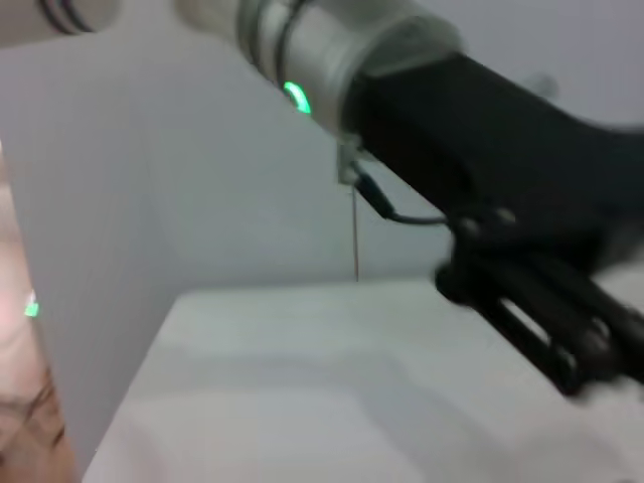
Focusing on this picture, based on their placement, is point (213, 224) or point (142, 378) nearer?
point (142, 378)

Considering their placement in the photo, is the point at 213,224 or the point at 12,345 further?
the point at 12,345

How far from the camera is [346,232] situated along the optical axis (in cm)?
69.6

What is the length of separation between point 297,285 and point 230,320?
0.106 meters

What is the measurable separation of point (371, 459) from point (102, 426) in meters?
0.478

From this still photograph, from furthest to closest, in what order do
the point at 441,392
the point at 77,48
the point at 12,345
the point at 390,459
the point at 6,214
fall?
1. the point at 6,214
2. the point at 12,345
3. the point at 77,48
4. the point at 441,392
5. the point at 390,459

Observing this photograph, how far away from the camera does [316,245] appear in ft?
2.294

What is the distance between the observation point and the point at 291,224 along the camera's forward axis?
2.261 feet

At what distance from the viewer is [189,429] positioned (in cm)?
46.0

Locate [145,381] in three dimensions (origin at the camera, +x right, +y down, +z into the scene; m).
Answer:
(-0.157, 0.117, 0.525)

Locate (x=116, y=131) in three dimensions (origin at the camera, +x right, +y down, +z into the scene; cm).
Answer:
(-22.4, -12.0, 64.6)

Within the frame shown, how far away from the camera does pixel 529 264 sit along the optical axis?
8.07 inches

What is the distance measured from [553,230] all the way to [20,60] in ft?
1.949

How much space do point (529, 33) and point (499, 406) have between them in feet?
1.283

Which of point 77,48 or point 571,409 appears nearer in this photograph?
point 571,409

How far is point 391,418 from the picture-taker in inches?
18.36

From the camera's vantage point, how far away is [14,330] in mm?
2102

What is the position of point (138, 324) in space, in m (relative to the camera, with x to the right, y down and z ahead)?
(-0.226, 0.095, 0.726)

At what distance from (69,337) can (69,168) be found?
0.681 ft

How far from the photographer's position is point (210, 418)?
0.473 meters

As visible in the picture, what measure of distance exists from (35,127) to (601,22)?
23.69 inches

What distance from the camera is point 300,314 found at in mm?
635

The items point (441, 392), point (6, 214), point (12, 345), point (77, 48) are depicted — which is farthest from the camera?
point (6, 214)
